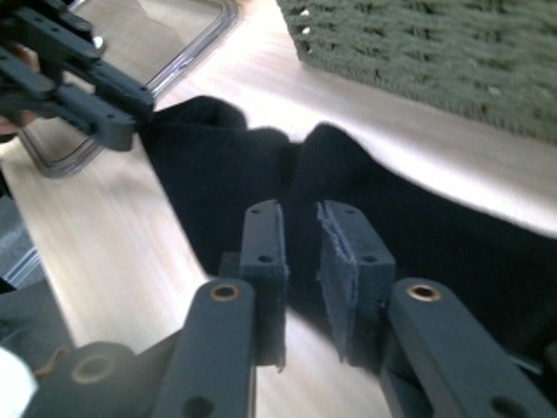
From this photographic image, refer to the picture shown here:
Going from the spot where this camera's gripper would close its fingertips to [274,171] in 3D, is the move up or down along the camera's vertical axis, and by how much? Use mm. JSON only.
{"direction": "up", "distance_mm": 25}

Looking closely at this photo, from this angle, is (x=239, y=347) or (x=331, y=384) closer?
(x=239, y=347)

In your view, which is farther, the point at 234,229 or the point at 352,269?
the point at 234,229

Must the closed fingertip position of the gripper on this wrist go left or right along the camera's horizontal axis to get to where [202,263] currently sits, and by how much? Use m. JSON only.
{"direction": "left", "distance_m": 0.042}

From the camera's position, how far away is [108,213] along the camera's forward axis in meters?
0.231

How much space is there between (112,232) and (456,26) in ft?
0.658

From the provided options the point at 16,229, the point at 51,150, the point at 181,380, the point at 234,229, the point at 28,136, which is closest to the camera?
the point at 181,380

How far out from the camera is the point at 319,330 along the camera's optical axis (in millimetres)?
146

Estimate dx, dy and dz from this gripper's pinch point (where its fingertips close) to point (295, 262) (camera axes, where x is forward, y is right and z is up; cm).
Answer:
(5.0, 0.2, -1.7)

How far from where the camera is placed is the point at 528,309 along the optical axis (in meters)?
0.101

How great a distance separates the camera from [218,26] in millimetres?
297

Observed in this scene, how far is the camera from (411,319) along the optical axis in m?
0.061

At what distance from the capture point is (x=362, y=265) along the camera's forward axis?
2.80 inches

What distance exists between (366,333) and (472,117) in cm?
13.2

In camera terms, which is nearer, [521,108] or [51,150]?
[521,108]

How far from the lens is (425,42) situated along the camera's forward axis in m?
0.156

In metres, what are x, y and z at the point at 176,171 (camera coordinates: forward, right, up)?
(0.214, -0.058, 0.021)

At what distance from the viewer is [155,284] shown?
0.617 feet

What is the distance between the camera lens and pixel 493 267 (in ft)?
0.381

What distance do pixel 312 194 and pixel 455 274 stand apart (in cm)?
7.3

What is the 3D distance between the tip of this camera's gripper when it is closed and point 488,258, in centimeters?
6.2

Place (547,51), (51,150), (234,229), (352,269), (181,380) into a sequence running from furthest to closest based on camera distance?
1. (51,150)
2. (234,229)
3. (547,51)
4. (352,269)
5. (181,380)

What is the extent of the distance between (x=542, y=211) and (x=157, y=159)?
0.189 metres

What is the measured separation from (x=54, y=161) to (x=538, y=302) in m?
0.303

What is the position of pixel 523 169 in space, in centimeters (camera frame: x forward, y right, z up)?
(14.9, 9.5, 1.5)

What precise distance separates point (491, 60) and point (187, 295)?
0.523 feet

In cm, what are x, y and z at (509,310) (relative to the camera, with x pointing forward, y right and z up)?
(10.2, 6.1, -2.7)
